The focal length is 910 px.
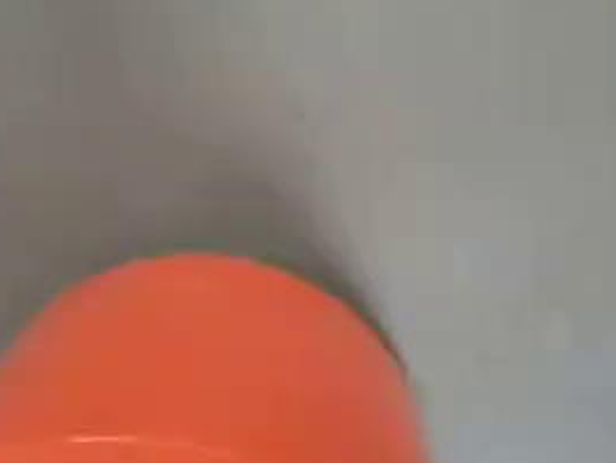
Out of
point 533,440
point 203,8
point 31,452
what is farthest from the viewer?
point 533,440

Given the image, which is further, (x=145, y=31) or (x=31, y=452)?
(x=145, y=31)

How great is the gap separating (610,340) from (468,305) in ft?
0.19

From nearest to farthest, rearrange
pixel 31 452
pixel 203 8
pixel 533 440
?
1. pixel 31 452
2. pixel 203 8
3. pixel 533 440

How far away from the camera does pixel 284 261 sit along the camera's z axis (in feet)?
1.16

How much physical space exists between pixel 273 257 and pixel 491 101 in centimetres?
10.1

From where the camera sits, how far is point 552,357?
36.7cm

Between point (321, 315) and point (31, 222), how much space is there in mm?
123

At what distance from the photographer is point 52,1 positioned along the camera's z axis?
0.33 metres

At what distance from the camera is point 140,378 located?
21.8 cm

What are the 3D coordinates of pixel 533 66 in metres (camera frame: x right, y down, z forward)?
(0.082, -0.060, 0.342)

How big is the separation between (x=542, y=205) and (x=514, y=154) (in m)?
0.02

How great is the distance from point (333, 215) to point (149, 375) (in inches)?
5.77

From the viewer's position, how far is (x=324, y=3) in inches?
13.19

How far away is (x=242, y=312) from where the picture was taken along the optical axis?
280 millimetres

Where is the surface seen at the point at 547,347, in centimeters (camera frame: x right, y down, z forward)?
(9.5, 4.7, 36.6)

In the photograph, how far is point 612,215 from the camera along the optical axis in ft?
1.17

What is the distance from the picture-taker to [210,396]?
8.28 inches

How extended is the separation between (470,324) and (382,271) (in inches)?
1.64

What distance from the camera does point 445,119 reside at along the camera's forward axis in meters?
0.34

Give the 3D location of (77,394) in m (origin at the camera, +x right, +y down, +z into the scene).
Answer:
(-0.055, 0.039, 0.210)

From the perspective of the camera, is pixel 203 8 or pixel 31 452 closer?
pixel 31 452

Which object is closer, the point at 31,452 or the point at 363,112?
the point at 31,452
